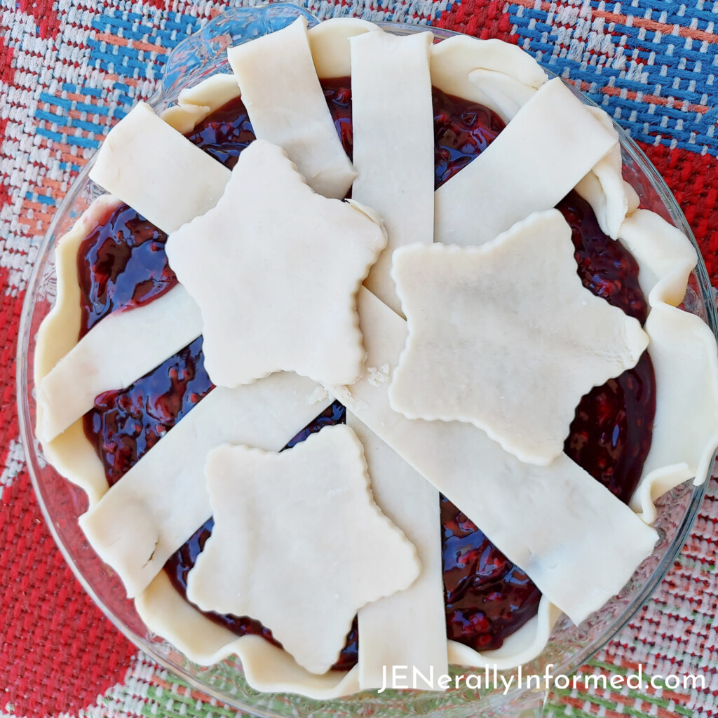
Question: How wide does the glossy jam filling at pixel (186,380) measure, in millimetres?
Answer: 206 millimeters.

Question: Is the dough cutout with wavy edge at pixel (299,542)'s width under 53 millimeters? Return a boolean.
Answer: False

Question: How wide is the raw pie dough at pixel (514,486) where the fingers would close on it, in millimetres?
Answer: 37 millimeters.

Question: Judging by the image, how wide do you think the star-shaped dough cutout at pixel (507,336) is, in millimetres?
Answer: 80 millimeters.

